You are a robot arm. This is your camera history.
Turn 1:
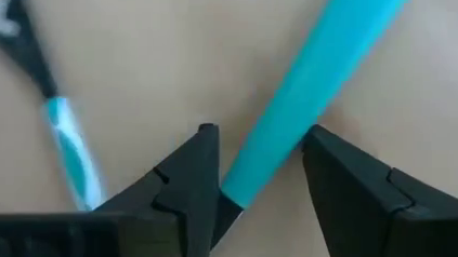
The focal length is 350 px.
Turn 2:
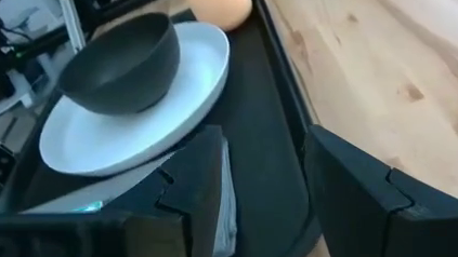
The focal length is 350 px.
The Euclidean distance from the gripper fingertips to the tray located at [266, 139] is 22 centimeters.
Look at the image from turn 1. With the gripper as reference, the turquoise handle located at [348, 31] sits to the right.
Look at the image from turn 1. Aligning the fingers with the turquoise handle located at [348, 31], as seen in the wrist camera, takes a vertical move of 4 centimeters up.
